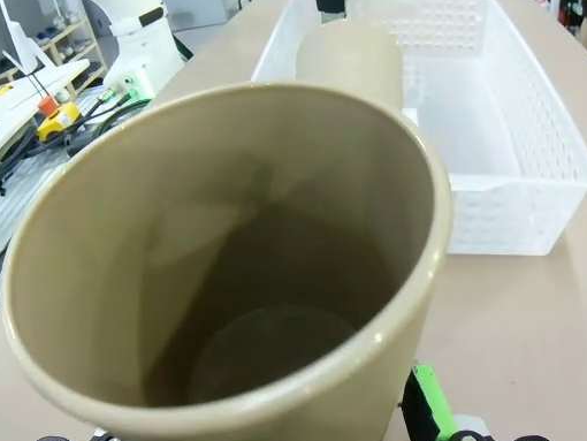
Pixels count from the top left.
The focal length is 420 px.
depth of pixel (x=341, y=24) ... 29.0 centimetres
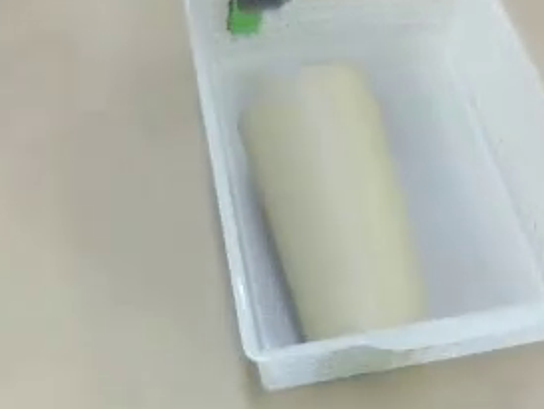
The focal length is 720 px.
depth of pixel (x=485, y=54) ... 50.3 centimetres
